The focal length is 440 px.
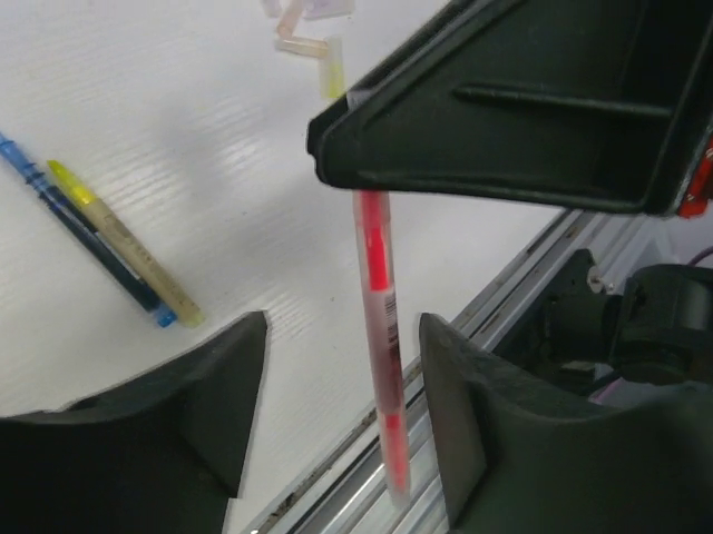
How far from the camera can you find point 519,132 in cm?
9.9

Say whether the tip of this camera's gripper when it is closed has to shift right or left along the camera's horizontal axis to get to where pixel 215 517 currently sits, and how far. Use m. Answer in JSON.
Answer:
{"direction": "left", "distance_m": 0.026}

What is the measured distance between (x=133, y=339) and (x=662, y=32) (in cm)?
24.0

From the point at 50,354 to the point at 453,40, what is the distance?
0.716 ft

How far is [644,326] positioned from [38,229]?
382mm

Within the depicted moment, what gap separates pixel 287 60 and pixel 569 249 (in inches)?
13.33

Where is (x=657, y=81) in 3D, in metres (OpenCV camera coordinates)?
(0.066, -0.042, 0.095)

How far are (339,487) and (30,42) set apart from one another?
0.988 feet

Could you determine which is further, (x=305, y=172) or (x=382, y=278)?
(x=305, y=172)

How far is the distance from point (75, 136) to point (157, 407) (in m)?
0.20

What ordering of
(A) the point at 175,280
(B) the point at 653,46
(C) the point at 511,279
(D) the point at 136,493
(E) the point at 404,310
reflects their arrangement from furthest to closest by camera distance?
1. (C) the point at 511,279
2. (E) the point at 404,310
3. (A) the point at 175,280
4. (B) the point at 653,46
5. (D) the point at 136,493

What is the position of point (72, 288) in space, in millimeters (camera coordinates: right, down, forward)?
(-139, 7, 209)

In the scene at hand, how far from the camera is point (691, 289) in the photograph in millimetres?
311

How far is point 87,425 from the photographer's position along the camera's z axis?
5.2cm

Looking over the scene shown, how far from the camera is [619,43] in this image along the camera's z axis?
9.7cm

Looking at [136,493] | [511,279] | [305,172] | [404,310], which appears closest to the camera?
[136,493]

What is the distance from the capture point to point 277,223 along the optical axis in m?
0.27

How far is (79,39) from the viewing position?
0.22 m

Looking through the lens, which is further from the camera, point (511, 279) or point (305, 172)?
point (511, 279)

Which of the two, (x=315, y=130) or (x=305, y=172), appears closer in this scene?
(x=315, y=130)

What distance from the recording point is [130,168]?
227 mm

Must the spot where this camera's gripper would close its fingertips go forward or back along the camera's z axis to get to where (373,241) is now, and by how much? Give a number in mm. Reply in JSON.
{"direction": "back", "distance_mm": 39}

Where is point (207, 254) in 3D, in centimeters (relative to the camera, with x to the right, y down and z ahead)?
(-8.6, -1.1, 24.7)

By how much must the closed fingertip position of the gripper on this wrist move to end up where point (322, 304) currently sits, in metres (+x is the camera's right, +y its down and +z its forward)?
(-0.019, 0.004, 0.138)

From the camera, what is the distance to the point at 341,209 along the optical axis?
0.984ft

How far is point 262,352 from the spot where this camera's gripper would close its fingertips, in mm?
28

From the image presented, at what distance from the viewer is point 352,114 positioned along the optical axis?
0.304 feet
